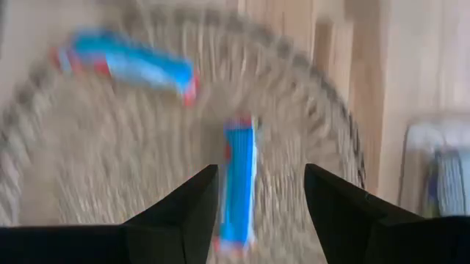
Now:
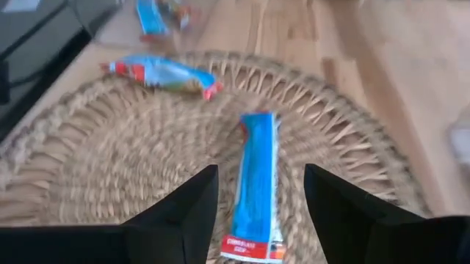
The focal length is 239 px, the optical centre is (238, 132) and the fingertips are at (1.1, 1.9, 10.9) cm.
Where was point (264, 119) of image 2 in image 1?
[246, 134]
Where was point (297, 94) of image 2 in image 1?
[281, 85]
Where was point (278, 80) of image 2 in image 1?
[263, 63]
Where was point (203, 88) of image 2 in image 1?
[181, 91]
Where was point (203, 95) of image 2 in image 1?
[182, 101]
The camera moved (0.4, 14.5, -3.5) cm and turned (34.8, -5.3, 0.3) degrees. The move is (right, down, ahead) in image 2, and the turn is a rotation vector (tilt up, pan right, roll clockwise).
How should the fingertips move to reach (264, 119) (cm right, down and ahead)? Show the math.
Match in image 1: (246, 134)
Lens distortion: small
Corrected for the turn = (246, 134) rotated by (-34.8, 5.3, -0.3) degrees = (274, 302)
Parallax in y = 302 - 119 = 183 px
Pixels from centre = 302 - 132 = 170 px
Depth = (focal length · move down - pixels from centre · move ahead) / parallax = (239 · 14.5 - 170 · (-3.5)) / 183 = (3465.5 - (-595)) / 183 = 4060.5 / 183 = 22.2 cm
Right of the camera = (x - centre x) · depth / focal length = (264 - 238) · 22.2 / 239 = 2.4 cm
Down from the camera = (y - centre y) · depth / focal length = (119 - 132) · 22.2 / 239 = -1.2 cm
Offset = (right, down, depth) - fingertips = (2.4, -1.2, 22.2) - (1.1, 1.9, 10.9) = (1.3, -3.1, 11.3) cm
Is that point where the fingertips would close? no
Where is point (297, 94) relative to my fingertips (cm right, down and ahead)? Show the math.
Match in image 1: (281, 85)
Lens distortion: small
Corrected for the turn = (281, 85) rotated by (-34.8, 5.3, -0.3) degrees = (309, 237)
Parallax in y = 237 - 94 = 143 px
Pixels from centre = 237 - 132 = 105 px
Depth = (focal length · move down - pixels from centre · move ahead) / parallax = (239 · 14.5 - 105 · (-3.5)) / 143 = (3465.5 - (-367.5)) / 143 = 3833 / 143 = 26.8 cm
Right of the camera = (x - centre x) · depth / focal length = (297 - 238) · 26.8 / 239 = 6.6 cm
Down from the camera = (y - centre y) · depth / focal length = (94 - 132) · 26.8 / 239 = -4.3 cm
Offset = (right, down, depth) - fingertips = (6.6, -4.3, 26.8) - (1.1, 1.9, 10.9) = (5.5, -6.2, 15.9) cm
Is that point where the fingertips would close? no
